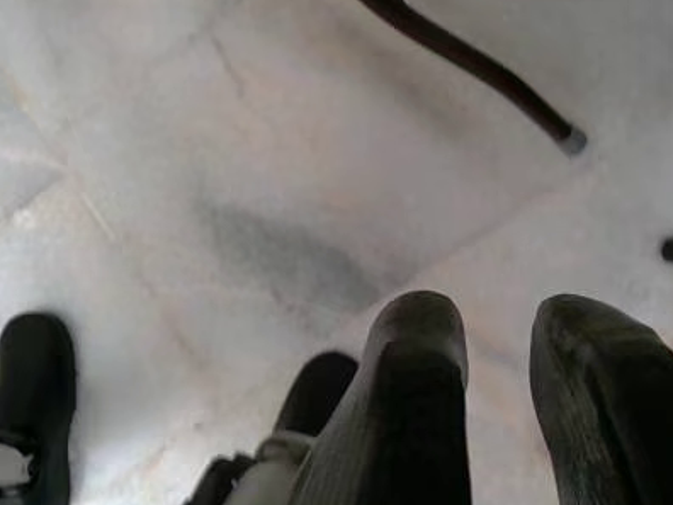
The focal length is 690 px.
- range to point (621, 220): 0.66 m
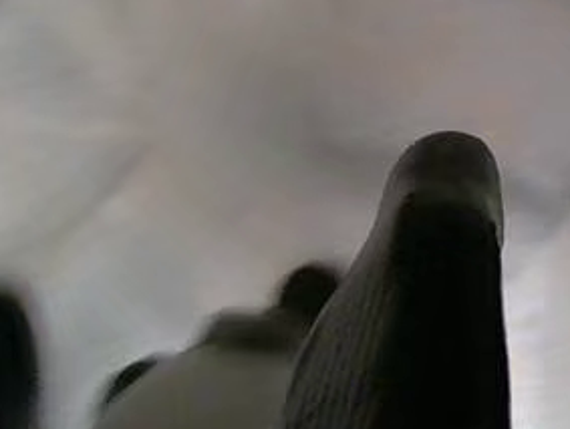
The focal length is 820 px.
- range to point (146, 329): 0.68 m
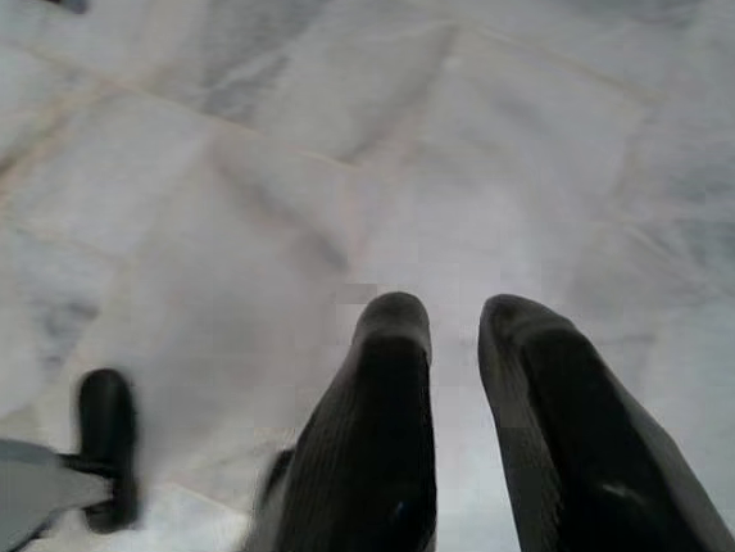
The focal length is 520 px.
- range to point (720, 266): 0.64 m
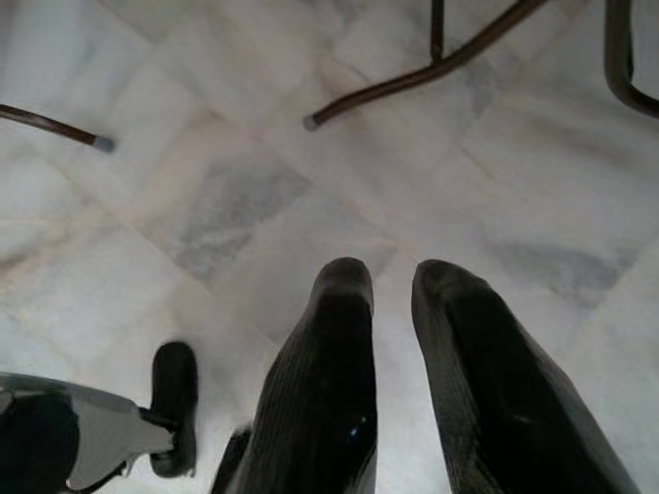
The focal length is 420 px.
- range to point (224, 207): 0.71 m
